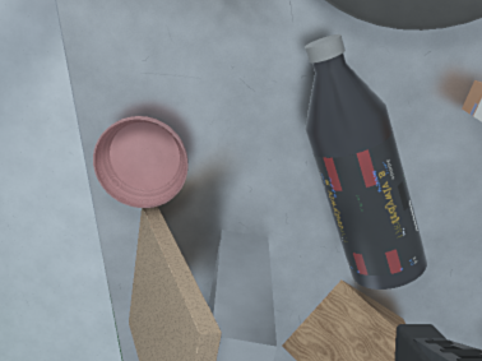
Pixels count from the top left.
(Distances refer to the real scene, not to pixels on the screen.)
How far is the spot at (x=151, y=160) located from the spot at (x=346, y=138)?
18.6 cm
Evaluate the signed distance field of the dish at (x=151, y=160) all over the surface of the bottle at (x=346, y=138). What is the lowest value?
10.8 cm
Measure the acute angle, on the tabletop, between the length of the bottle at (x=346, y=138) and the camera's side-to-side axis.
71 degrees
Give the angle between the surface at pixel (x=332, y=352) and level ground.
29 degrees
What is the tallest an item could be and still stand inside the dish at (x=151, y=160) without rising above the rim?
2.3 cm
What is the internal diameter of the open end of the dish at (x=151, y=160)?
8.5 cm
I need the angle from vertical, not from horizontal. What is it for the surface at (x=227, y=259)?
0 degrees
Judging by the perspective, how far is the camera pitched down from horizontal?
68 degrees
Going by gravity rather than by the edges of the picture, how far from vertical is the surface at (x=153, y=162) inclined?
90 degrees
